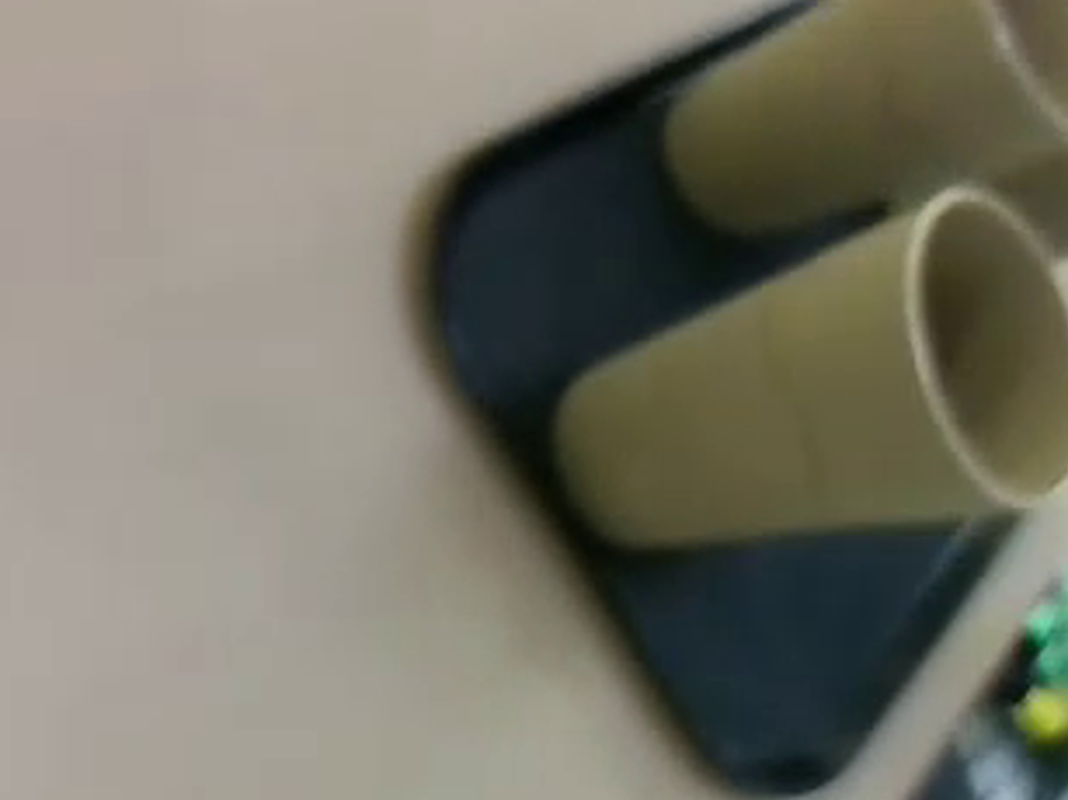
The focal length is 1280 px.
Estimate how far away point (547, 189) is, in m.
0.428
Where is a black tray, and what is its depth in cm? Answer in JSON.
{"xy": [774, 648], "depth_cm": 47.5}
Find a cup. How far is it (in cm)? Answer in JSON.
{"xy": [892, 387], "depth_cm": 30.6}
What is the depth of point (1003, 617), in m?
0.577
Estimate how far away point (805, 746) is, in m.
0.471
